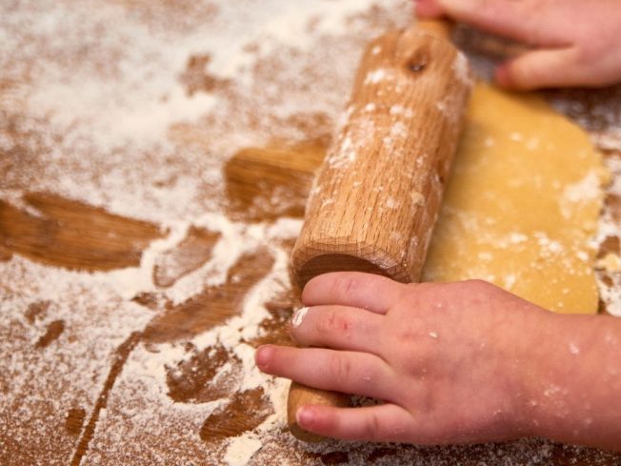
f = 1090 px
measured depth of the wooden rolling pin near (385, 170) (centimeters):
52.1
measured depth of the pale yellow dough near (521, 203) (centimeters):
58.2
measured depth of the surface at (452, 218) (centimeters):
57.6
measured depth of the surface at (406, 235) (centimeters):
50.6
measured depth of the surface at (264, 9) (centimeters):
69.5
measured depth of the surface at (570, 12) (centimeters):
61.3
